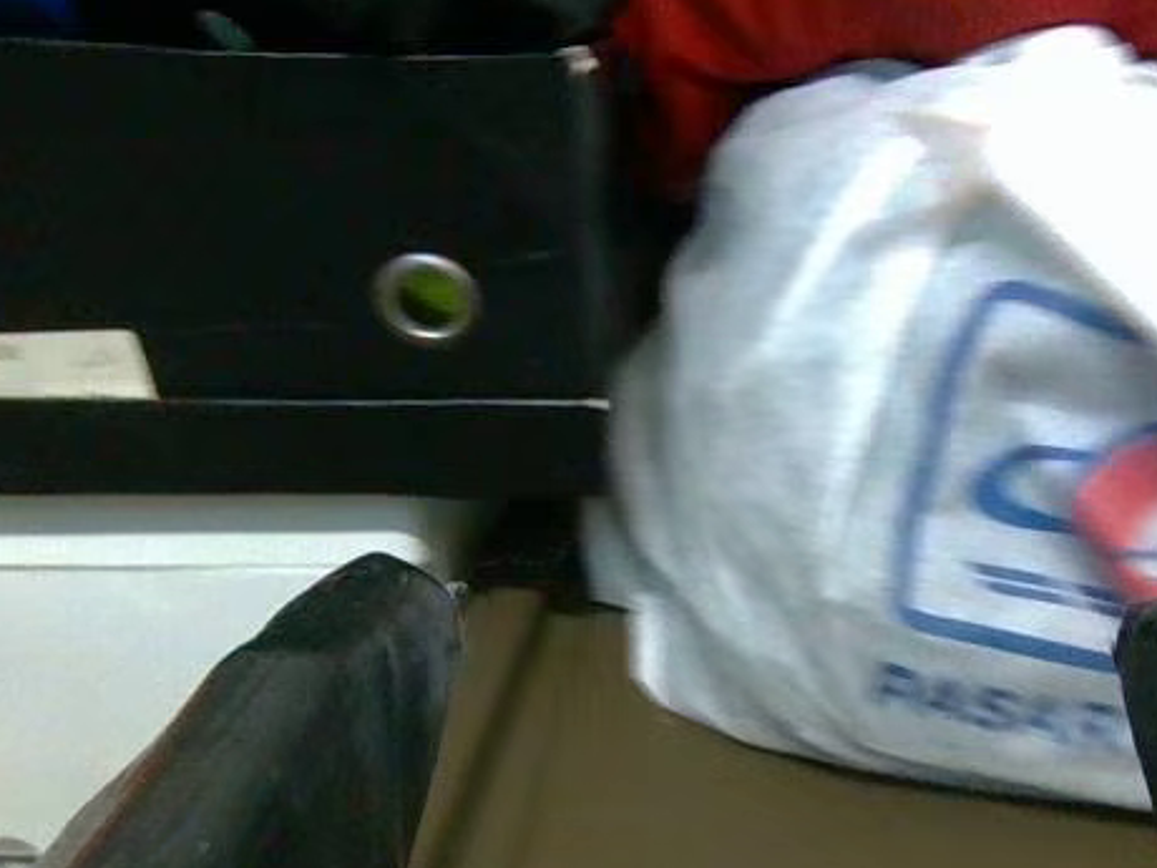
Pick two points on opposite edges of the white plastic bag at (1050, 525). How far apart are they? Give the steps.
Real size ~ 22.8 cm
Edge pixels: (1050, 31), (1050, 796)
Size in pixels = 796 - 31 = 765 px
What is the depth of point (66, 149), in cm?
24.5
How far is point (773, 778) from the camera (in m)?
0.316
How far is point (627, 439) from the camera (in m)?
0.333
